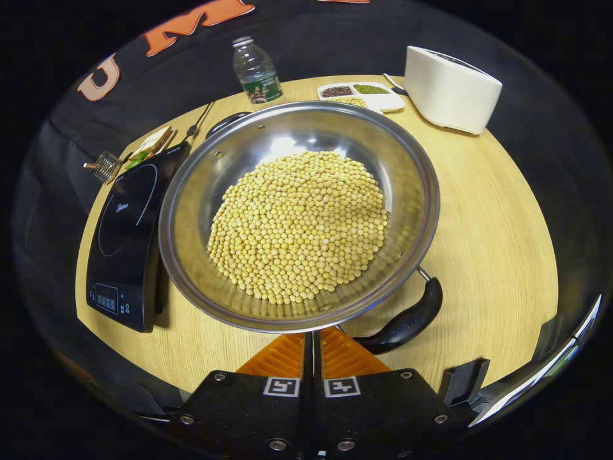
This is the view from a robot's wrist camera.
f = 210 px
quick check: the spot at pixel column 224, row 251 or the spot at pixel column 415, row 282 closer to cam? Reply in plain English. The spot at pixel column 415, row 282 is in front.
Distance of the spot at pixel column 295, row 105 from the lens? I need it in centimetres. No need to be exact. Reply in plain English. The spot at pixel column 295, row 105 sits about 18 cm away.
What's the z-distance of the spot at pixel column 253, row 250 from the camera? I need it in centimetres. No need to be exact. Reply in plain English. Close to 18 cm.
